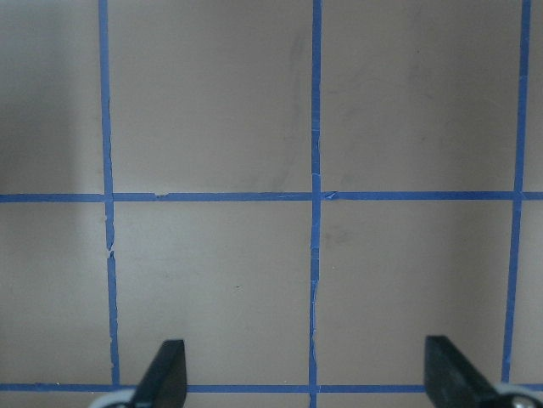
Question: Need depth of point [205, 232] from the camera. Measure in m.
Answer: About 0.465 metres.

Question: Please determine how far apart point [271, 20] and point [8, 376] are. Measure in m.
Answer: About 0.530 metres.

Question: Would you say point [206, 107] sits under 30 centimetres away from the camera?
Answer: No.

